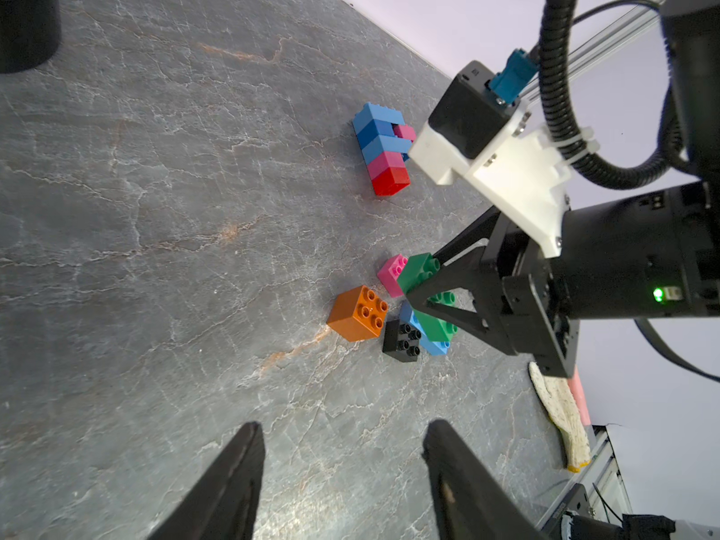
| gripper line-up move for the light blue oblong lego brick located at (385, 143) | 2.1 in right, 1.9 in up |
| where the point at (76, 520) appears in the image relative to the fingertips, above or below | Below |
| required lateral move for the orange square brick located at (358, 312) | Right |
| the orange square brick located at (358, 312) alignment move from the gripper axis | 0.6 in right, 2.4 in down |
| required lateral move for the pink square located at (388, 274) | Right |
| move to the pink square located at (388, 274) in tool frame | 2.1 in right, 2.6 in down, 8.8 in forward |
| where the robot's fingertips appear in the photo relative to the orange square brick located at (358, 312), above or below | Below |
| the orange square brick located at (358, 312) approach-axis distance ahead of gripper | 5.9 in |
